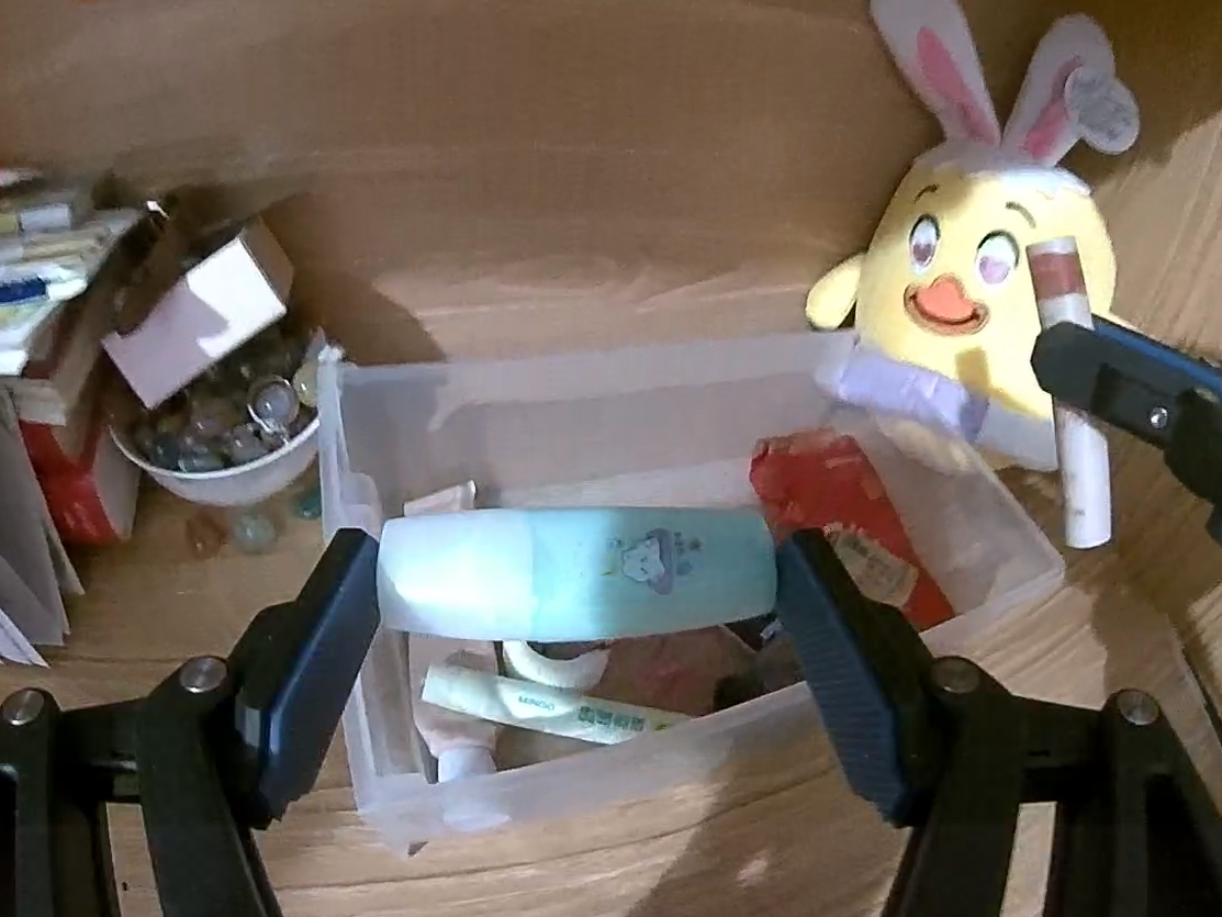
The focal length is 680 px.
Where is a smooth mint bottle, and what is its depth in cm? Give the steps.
Pixel: (541, 576)
Edge pixels: (575, 508), (577, 640)
Apparent size = sqrt((577 - 575)**2 + (640 - 508)**2) = 132 px
Real size ~ 2.3 cm
Depth = focal length * real size / apparent size = 680 * 2.3 / 132 = 11.8 cm
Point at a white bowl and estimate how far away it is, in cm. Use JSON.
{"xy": [255, 481], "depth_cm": 23.9}
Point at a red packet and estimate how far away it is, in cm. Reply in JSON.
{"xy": [816, 477], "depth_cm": 30.2}
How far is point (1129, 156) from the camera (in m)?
0.28
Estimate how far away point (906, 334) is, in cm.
31.9
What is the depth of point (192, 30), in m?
0.22
